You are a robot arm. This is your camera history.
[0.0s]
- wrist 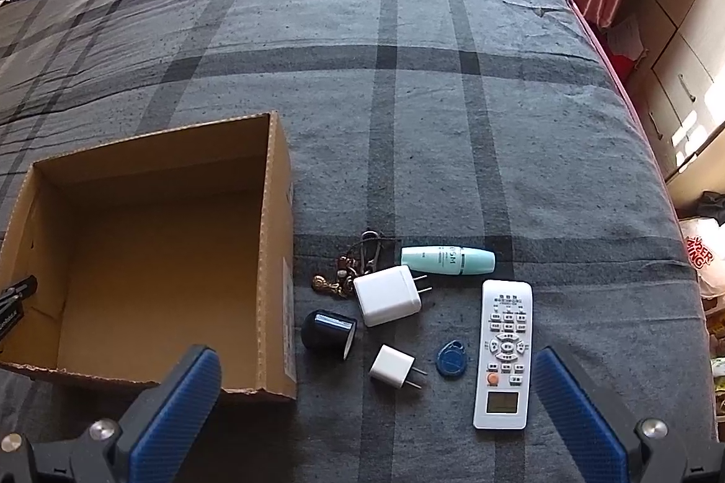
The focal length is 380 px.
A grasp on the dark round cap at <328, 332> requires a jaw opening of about 1.7 inches.
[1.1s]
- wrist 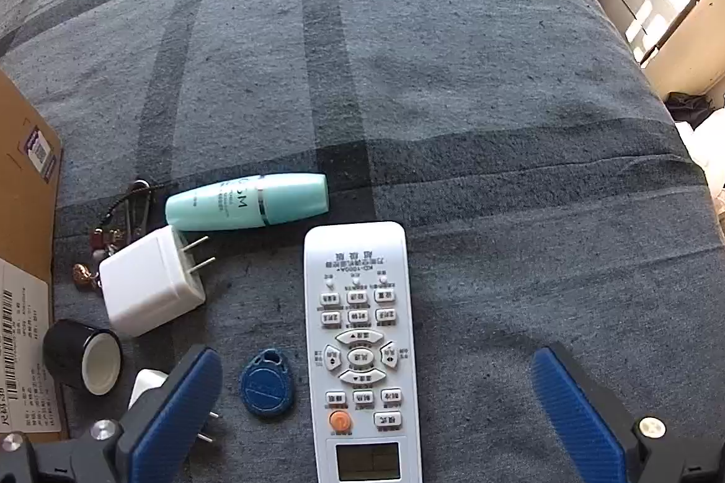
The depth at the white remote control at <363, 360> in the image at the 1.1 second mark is 6.3 inches.
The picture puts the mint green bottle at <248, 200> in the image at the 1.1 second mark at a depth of 6.9 inches.
